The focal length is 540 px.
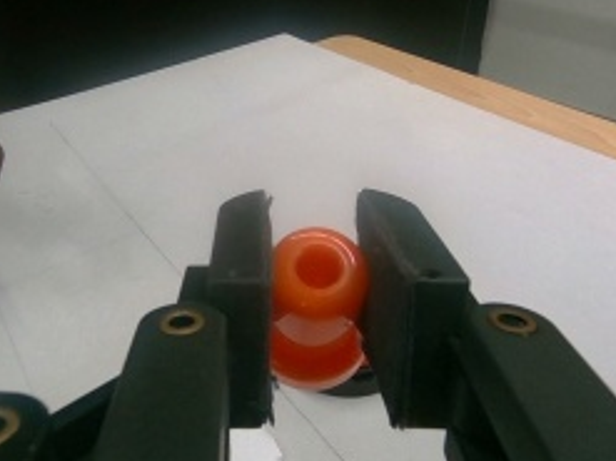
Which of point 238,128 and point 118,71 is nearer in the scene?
point 238,128

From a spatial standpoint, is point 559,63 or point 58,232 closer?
point 58,232

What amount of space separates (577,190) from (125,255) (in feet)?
0.95

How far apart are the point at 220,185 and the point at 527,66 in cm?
159.0

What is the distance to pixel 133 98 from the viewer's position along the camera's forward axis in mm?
489

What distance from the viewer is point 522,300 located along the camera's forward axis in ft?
0.93

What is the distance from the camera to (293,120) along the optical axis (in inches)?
17.69

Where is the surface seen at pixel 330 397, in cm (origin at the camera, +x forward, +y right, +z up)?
(23.9, 0.9, -7.2)

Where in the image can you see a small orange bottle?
(317, 305)

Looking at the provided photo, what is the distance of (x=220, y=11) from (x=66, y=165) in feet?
1.41

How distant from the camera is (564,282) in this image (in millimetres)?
296

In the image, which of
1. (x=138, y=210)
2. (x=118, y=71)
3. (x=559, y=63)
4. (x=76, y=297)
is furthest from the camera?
(x=559, y=63)

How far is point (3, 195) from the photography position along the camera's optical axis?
0.37 meters

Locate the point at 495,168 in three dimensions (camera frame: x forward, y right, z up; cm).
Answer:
(38.6, 12.9, 4.4)

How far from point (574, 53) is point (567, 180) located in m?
1.44

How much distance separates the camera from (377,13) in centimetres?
110.7

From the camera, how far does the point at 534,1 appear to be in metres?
1.60

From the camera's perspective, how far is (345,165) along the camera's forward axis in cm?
39.3
